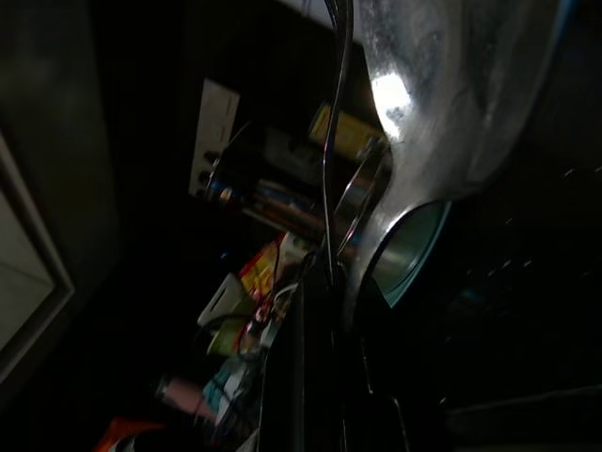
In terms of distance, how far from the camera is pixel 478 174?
2.76 inches

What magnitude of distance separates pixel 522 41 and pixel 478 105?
1.2 centimetres

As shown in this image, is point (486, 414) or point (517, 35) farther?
point (486, 414)

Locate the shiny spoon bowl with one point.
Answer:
(442, 85)

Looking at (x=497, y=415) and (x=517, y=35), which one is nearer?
(x=517, y=35)

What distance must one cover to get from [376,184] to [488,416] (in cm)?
18.6

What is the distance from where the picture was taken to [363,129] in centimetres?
67.5

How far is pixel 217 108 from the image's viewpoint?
1005 millimetres

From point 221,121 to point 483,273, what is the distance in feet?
3.01

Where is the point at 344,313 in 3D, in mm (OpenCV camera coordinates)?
(9, 19, 78)

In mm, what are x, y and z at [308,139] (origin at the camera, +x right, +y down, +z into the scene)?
(12, -146, 697)

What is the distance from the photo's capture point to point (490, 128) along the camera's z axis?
0.226ft

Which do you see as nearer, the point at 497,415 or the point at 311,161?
the point at 497,415

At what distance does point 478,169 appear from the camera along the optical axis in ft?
0.23

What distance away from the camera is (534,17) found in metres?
0.06

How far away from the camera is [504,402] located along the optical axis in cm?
17.9

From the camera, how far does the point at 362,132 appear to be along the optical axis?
2.220 ft
